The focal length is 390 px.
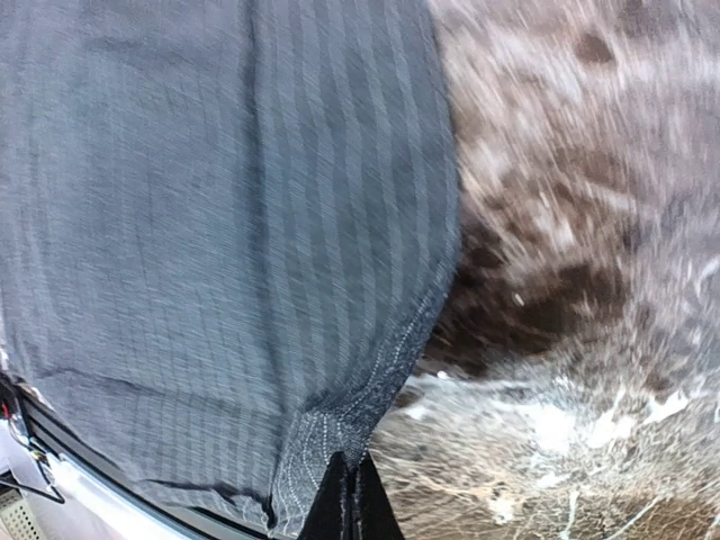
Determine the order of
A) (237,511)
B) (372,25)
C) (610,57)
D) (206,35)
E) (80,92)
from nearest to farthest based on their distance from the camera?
(610,57), (372,25), (206,35), (237,511), (80,92)

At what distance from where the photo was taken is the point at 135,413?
0.670ft

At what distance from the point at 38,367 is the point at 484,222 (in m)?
0.379

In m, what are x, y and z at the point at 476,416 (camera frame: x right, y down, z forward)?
(0.050, 0.057, 0.138)

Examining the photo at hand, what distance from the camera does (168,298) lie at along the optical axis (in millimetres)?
189

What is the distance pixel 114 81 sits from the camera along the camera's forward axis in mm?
185

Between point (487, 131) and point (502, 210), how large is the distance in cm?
2.8

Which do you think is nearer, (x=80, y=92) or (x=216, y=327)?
(x=216, y=327)

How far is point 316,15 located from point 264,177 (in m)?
0.074

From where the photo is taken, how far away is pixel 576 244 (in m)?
0.116

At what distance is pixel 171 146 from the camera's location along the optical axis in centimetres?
17.3

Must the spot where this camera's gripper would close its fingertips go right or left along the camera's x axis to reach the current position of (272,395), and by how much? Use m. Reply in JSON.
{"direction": "left", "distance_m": 0.036}

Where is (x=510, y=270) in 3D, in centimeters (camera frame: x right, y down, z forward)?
(5.6, 0.0, 12.7)

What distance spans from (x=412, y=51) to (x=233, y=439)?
193mm

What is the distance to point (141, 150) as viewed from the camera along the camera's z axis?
0.596ft

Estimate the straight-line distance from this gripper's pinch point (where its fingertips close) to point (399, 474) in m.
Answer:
0.076

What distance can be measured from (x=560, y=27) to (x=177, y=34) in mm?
180

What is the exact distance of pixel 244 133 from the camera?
15.6cm

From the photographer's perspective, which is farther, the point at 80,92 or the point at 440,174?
the point at 80,92

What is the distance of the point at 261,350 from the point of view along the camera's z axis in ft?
0.553

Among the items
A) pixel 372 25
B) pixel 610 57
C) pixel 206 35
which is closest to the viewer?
pixel 610 57

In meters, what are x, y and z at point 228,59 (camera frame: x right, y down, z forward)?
(-0.056, -0.098, 0.154)

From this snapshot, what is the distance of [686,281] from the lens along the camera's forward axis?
0.331 feet

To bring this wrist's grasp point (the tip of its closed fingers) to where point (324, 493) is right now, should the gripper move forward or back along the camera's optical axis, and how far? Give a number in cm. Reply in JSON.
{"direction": "back", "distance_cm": 2.2}

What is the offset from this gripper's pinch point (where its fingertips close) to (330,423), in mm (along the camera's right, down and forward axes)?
(-9, 10, 54)

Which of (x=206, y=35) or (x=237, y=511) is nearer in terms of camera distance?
(x=206, y=35)

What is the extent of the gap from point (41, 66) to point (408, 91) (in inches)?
12.77
